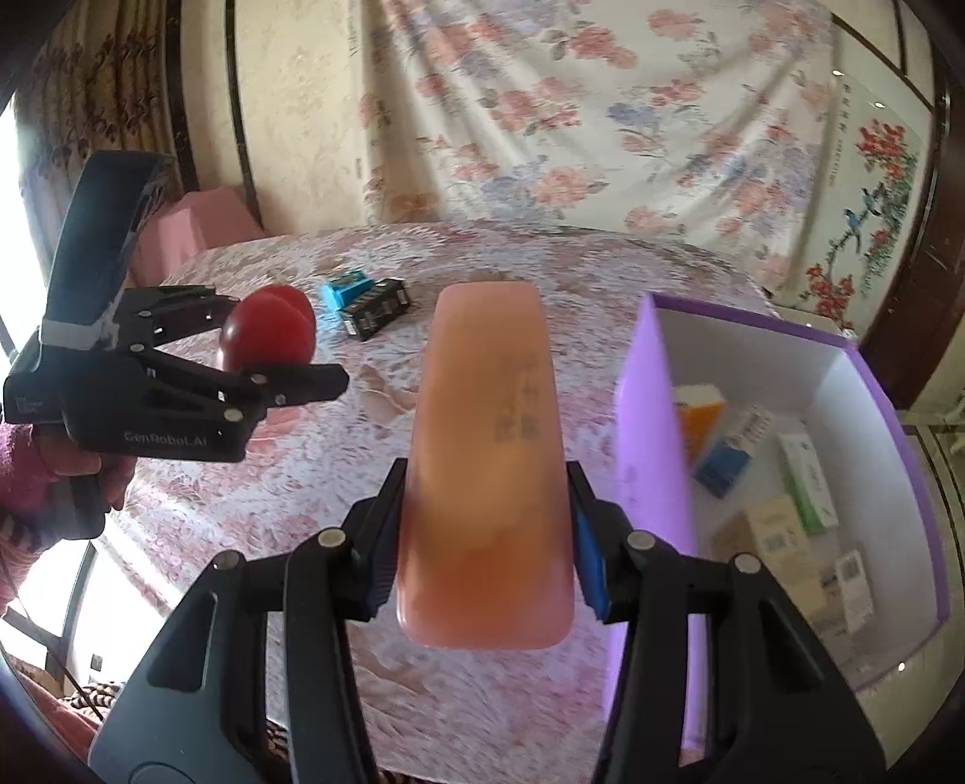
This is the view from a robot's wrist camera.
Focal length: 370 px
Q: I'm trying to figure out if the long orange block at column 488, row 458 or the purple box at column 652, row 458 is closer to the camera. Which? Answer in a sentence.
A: Weighing the long orange block at column 488, row 458 against the purple box at column 652, row 458 for camera distance, the nearer is the long orange block.
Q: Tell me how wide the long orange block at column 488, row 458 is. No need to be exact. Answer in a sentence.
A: The estimated width of the long orange block at column 488, row 458 is 5 centimetres.
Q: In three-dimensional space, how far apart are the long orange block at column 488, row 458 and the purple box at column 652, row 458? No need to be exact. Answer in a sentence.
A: Measured in 3D, the distance from the long orange block at column 488, row 458 to the purple box at column 652, row 458 is 14 centimetres.
